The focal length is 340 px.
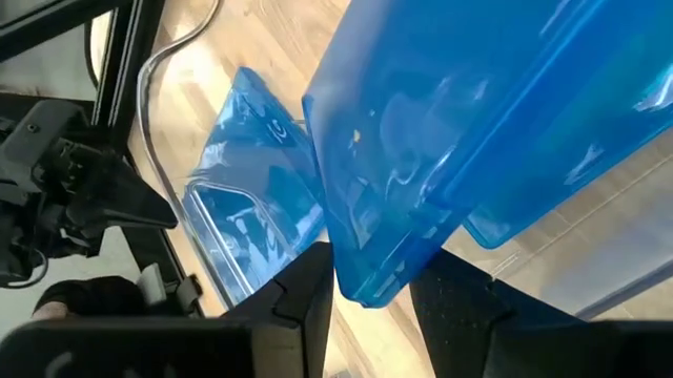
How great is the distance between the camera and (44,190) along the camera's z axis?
0.229 m

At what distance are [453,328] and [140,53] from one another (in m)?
0.434

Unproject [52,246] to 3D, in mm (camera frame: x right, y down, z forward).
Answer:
(-233, 45, 276)

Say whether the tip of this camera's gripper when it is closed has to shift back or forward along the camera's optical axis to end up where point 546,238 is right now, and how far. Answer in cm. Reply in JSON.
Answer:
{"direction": "forward", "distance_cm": 4.1}

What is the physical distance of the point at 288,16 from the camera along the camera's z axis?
236mm

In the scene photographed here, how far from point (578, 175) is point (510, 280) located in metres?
0.058

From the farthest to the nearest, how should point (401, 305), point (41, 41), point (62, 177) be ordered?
point (41, 41), point (62, 177), point (401, 305)

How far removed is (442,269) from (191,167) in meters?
0.324

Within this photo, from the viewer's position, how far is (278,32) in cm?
24.5

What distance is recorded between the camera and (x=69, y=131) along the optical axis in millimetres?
224

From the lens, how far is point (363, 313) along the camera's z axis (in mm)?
224

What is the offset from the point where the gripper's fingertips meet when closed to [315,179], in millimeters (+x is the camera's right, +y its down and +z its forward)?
(-25, -26, 114)

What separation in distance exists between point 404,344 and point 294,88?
18.2 cm

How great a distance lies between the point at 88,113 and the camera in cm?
43.7

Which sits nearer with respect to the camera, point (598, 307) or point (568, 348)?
point (568, 348)

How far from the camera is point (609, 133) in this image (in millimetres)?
125

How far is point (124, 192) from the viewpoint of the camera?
0.280m

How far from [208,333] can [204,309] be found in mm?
378

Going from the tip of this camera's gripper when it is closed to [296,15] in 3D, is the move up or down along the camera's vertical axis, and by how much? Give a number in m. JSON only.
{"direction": "up", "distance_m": 0.137}

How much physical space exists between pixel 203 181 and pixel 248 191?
64mm

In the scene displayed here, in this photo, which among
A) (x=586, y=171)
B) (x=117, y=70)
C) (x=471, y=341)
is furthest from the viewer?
(x=117, y=70)

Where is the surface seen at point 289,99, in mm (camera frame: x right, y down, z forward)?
(-35, -65, 245)

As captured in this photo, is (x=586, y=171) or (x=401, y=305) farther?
(x=401, y=305)

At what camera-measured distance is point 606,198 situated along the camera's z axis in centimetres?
13.5

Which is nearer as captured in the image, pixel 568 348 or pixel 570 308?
pixel 568 348

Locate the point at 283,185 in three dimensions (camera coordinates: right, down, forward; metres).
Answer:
(-0.039, -0.004, 0.244)

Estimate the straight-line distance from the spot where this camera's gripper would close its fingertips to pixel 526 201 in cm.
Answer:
7.7
